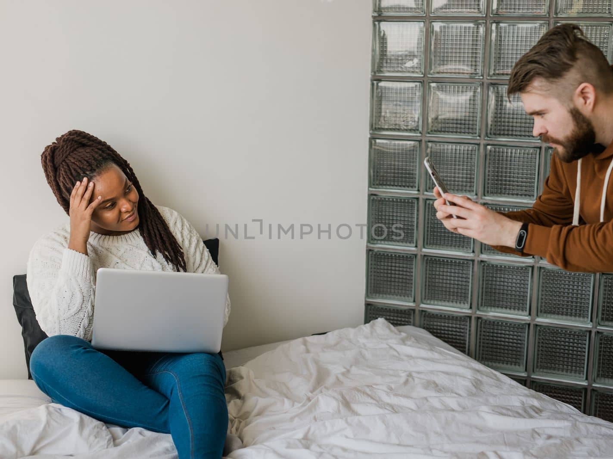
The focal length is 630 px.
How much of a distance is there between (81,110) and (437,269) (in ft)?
4.56

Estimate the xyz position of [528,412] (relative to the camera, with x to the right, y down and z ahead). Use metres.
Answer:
(0.58, 0.48, 1.65)

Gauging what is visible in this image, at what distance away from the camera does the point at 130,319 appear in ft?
5.32

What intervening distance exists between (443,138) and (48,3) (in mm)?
1413

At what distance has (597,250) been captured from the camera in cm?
136

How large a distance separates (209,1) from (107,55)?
0.40 metres

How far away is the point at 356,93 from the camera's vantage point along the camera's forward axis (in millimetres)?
2267

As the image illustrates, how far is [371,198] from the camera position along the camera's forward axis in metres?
2.35

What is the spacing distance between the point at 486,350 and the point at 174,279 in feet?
4.27

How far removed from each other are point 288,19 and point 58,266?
114 cm

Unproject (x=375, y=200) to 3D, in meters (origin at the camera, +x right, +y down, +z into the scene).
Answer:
(0.26, -0.11, 2.35)

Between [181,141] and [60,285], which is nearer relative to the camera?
[60,285]

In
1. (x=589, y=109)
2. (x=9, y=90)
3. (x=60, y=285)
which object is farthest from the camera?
(x=9, y=90)

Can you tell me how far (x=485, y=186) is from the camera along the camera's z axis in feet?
7.26

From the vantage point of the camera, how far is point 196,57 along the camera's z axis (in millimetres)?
2205

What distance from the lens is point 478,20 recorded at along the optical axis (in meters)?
2.12

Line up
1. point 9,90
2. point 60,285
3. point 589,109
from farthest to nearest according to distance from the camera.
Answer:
1. point 9,90
2. point 60,285
3. point 589,109

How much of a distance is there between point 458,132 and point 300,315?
915 mm

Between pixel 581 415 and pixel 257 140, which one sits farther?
pixel 257 140

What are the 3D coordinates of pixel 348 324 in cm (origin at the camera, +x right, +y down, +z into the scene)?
(17, 37, 247)

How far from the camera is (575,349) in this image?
2.23 meters

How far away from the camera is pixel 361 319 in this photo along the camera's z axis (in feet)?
8.08
